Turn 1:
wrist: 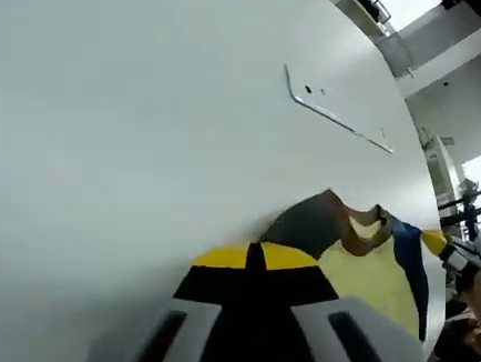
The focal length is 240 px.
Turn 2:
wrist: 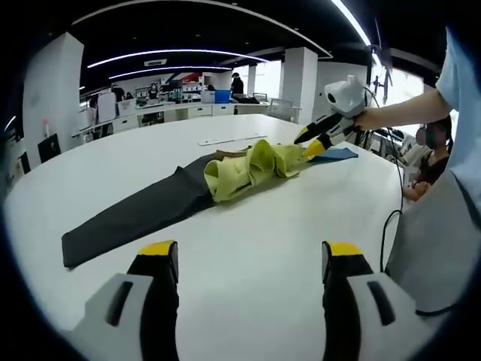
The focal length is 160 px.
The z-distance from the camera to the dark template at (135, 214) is 21.2 cm.
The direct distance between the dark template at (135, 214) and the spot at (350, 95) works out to 44.0 cm.
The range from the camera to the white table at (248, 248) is 18.9 cm.
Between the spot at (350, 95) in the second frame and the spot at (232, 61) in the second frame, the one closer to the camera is the spot at (350, 95) in the second frame.
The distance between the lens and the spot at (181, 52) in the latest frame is 385.0 cm.
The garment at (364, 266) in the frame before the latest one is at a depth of 21.3 cm.
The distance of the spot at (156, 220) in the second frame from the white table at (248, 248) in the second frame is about 14.7 cm.
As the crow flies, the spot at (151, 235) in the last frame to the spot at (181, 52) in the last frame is 608.9 cm.
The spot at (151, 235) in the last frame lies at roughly 18.5 cm from the camera.
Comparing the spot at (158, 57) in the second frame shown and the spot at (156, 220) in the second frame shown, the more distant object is the spot at (158, 57) in the second frame shown.
